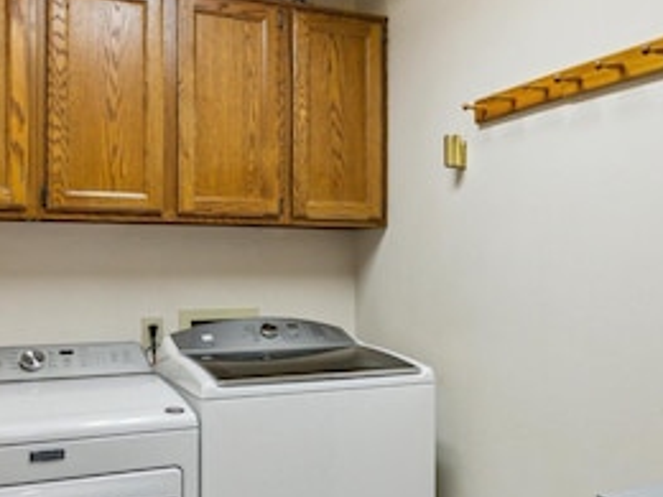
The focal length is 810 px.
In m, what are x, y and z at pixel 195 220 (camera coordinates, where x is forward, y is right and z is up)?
(2.80, -0.43, 0.09)

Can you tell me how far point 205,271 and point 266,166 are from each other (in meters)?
0.49

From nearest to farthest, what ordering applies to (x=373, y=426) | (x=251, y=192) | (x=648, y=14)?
(x=648, y=14) → (x=373, y=426) → (x=251, y=192)

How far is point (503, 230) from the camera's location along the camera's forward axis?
7.52ft

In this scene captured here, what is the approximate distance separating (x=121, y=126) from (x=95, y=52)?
0.76ft

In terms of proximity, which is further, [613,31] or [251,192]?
[251,192]

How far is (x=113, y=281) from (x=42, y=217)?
415mm

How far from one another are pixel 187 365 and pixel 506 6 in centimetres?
141

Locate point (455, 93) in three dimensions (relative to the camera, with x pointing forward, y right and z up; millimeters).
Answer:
(2562, 403, 495)

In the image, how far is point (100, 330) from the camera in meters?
2.96

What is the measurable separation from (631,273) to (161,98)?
164 cm

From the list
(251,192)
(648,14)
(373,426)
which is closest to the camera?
(648,14)

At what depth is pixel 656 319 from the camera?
171cm

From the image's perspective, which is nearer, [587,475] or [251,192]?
[587,475]

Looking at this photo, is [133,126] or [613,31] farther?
[133,126]

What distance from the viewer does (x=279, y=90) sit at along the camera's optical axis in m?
2.87

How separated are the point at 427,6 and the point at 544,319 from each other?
1222 mm

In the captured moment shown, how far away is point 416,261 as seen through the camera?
2.80 m

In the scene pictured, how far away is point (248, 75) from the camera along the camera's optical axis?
283cm

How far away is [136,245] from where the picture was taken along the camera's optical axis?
9.89 ft

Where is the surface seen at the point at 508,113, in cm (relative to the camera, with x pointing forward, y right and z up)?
(226, 51, 38)

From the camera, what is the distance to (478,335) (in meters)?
2.43

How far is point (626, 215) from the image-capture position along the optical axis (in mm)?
1810
